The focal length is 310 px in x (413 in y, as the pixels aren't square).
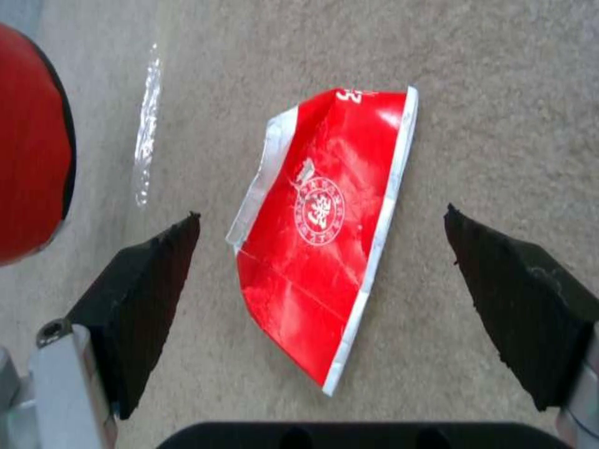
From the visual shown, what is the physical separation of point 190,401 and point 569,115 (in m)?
0.326

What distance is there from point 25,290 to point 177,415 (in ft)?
1.450

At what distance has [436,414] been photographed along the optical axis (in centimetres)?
17.7

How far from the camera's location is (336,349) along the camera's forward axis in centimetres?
19.6

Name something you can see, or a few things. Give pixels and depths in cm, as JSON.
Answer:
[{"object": "wrapper", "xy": [324, 230], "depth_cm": 21.0}]

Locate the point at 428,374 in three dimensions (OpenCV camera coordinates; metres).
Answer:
(0.078, 0.069, 0.183)

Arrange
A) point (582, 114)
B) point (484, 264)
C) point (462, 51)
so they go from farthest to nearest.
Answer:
point (462, 51) > point (582, 114) > point (484, 264)

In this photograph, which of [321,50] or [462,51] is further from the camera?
[321,50]

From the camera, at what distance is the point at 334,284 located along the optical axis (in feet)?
0.664

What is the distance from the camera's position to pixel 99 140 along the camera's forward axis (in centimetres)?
46.3

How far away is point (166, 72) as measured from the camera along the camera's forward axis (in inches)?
15.41

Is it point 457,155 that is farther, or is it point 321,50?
point 321,50

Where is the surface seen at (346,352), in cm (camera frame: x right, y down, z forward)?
(3.0, 6.2, 19.4)

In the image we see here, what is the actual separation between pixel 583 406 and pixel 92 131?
0.591 m

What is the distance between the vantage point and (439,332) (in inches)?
7.22

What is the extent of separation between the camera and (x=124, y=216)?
393 millimetres

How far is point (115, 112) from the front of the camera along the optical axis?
450 millimetres

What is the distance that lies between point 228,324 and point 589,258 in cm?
24.9
